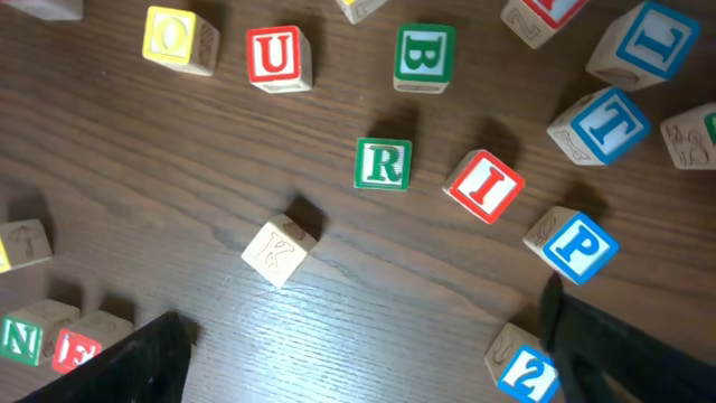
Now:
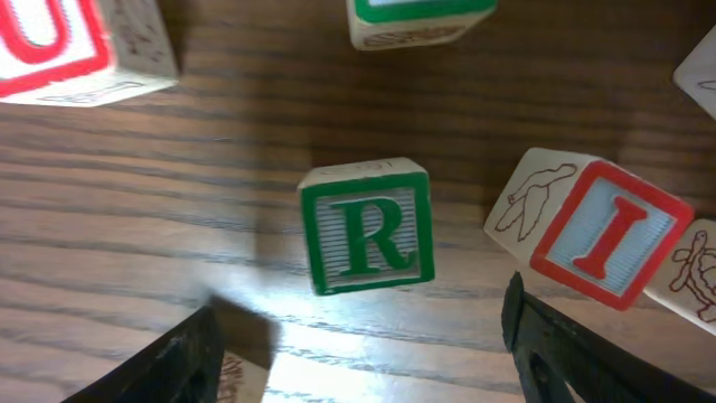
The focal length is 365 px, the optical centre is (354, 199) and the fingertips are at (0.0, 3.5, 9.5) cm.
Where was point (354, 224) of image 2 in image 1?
[377, 156]
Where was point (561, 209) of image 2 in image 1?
[466, 169]
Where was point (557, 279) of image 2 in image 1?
[461, 200]
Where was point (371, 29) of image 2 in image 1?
[400, 82]
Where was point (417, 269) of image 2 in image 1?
[400, 182]
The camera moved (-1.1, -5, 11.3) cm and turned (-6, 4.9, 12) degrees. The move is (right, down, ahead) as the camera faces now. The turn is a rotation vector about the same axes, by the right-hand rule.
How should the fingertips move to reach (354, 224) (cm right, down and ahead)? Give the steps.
Match in image 1: (377, 156)
Lens distortion: small
Without the rotation = (377, 156) rotated by (6, -4.9, -12) degrees = (332, 116)
Disparity in y = 116 - 224 = -108 px
Pixels from centre = 116 - 199 = -83 px
Depth = (focal length * move down - pixels from centre * move ahead) / disparity = (365 * (-5) - (-83) * 11.3) / (-108) = (-1825 - (-937.9)) / (-108) = -887.1 / (-108) = 8.2 cm
Right of the camera = (x - centre x) * depth / focal length = (354 - 354) * 8.2 / 365 = 0.0 cm
Down from the camera = (y - centre y) * depth / focal length = (224 - 199) * 8.2 / 365 = 0.6 cm
Offset = (right, down, depth) - fingertips = (0.0, 0.6, 8.2) - (0.0, 3.5, 9.5) = (0.0, -2.9, -1.3) cm
Between the fingers? no
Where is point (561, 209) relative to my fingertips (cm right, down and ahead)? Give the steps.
Match in image 1: (466, 169)
Lens distortion: small
Without the rotation = (466, 169) rotated by (6, -4.9, -12) degrees = (422, 112)
Disparity in x = 422 - 561 = -139 px
Pixels from centre = 422 - 354 = 68 px
Depth = (focal length * move right - pixels from centre * move ahead) / disparity = (365 * (-1.1) - 68 * 11.3) / (-139) = (-401.5 - 768.4) / (-139) = -1169.9 / (-139) = 8.4 cm
Right of the camera = (x - centre x) * depth / focal length = (561 - 354) * 8.4 / 365 = 4.8 cm
Down from the camera = (y - centre y) * depth / focal length = (209 - 199) * 8.4 / 365 = 0.2 cm
Offset = (right, down, depth) - fingertips = (4.8, 0.2, 8.4) - (0.0, 3.5, 9.5) = (4.8, -3.3, -1.1) cm
Between the fingers? no
